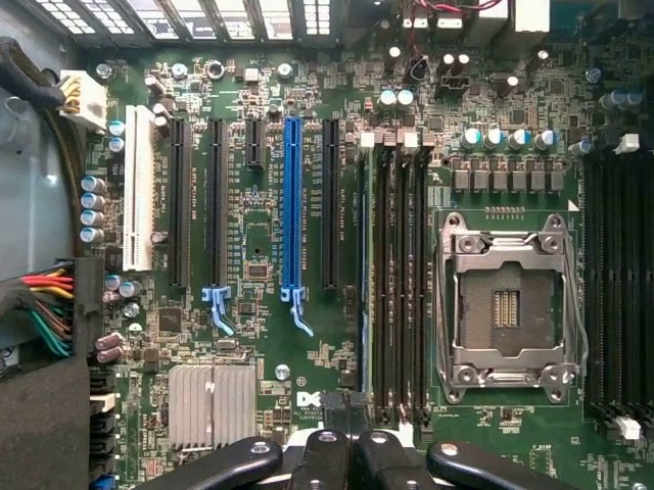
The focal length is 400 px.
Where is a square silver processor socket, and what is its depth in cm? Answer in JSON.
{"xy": [506, 307], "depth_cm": 22.0}
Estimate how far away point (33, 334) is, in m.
0.194
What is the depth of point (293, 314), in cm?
20.6
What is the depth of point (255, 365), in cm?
21.9
